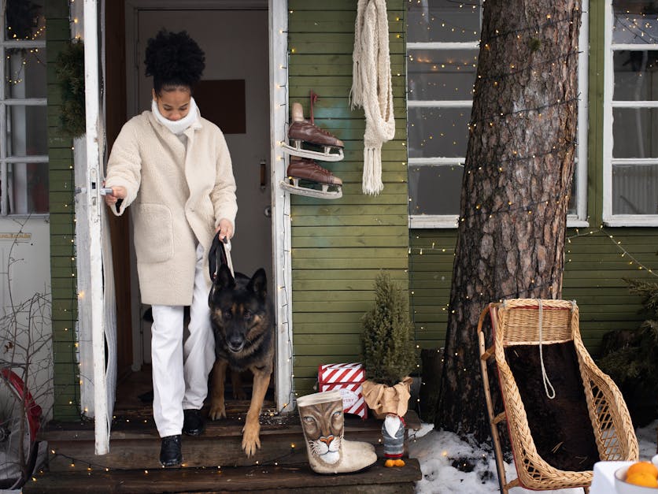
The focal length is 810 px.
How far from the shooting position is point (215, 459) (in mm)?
4318

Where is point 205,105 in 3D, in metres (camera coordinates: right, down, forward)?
(-0.88, -1.00, 5.80)

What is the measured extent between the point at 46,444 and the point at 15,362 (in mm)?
532

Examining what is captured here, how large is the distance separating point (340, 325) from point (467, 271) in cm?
81

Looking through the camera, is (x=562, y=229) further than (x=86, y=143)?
Yes

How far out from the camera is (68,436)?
4.29m

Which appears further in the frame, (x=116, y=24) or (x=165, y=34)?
(x=116, y=24)

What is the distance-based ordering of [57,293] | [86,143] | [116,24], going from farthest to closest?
[116,24] > [57,293] > [86,143]

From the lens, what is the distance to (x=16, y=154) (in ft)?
19.5

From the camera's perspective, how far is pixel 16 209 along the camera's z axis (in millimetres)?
5938

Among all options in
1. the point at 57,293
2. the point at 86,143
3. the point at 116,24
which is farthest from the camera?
the point at 116,24

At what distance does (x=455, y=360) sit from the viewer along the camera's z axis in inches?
188

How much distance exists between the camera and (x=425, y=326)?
595 centimetres

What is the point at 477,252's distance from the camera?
466cm

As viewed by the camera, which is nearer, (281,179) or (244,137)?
(281,179)

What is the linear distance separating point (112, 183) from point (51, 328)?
1487 mm

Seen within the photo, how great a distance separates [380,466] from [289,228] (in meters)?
1.39

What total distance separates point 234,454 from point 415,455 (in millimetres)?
1062

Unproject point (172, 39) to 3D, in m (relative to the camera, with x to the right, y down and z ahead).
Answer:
(-0.79, -1.05, 4.13)

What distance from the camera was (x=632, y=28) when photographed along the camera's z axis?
6.00 m

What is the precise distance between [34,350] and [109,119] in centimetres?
152

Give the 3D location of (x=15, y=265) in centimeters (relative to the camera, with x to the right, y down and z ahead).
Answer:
(-199, 12, 519)

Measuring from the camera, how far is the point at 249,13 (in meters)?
5.79
